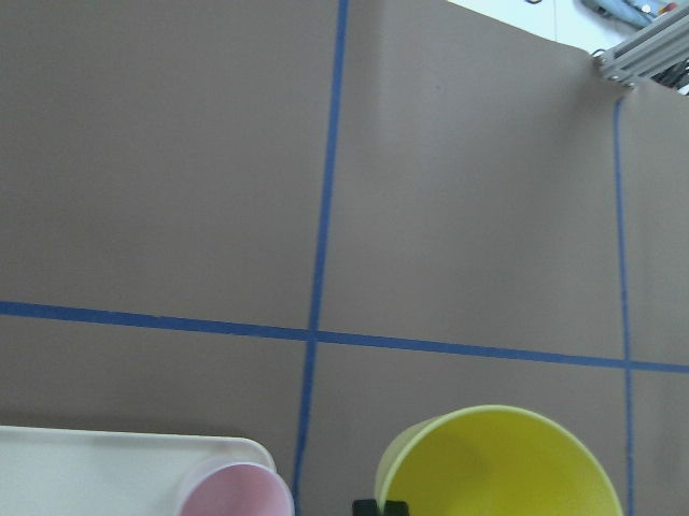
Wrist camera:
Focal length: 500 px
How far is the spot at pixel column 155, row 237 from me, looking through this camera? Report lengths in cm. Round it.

roughly 41 cm

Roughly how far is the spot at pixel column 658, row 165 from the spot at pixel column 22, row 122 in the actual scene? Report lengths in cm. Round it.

roughly 74 cm

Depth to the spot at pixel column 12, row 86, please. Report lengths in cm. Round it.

roughly 39 cm

